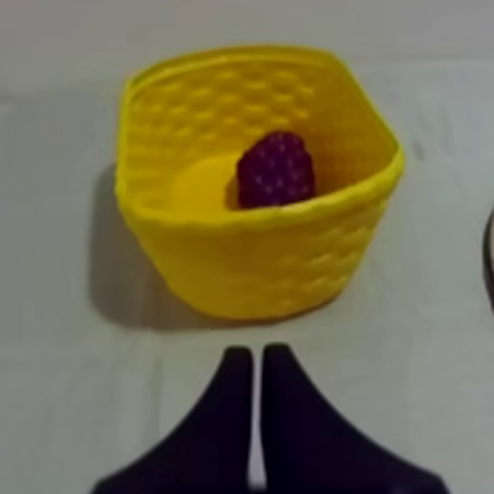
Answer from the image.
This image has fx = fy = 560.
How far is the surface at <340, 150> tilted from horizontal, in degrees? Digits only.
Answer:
73
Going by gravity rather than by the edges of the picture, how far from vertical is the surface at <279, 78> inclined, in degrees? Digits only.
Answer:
7
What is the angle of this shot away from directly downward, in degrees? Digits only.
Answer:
45
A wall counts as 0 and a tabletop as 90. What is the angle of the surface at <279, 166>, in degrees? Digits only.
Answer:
77
